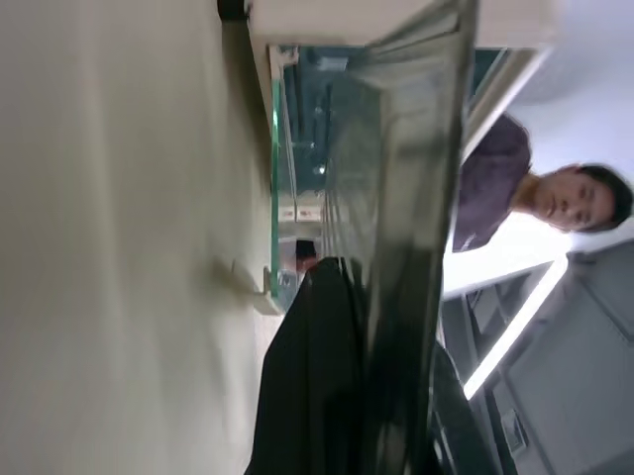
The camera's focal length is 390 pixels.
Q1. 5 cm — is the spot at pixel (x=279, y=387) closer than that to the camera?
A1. no

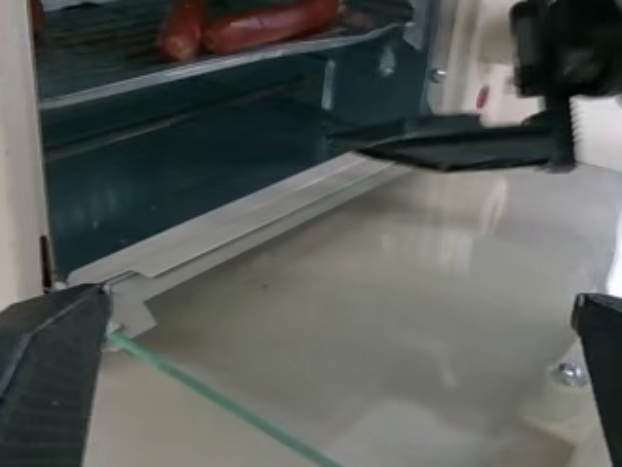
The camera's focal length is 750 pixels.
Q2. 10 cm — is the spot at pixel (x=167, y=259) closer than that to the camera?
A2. no

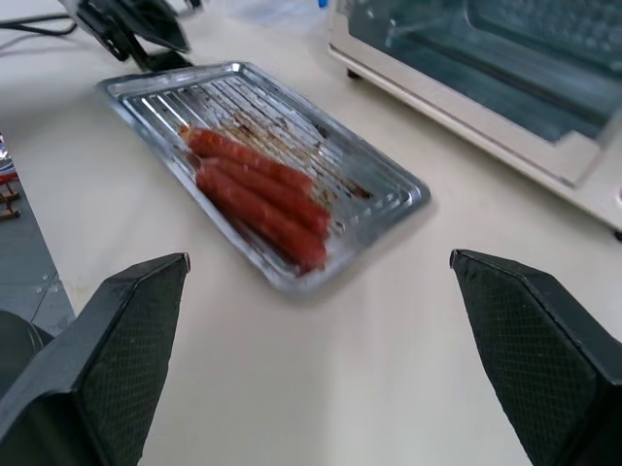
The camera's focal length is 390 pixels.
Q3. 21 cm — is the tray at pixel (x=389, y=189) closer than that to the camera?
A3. no

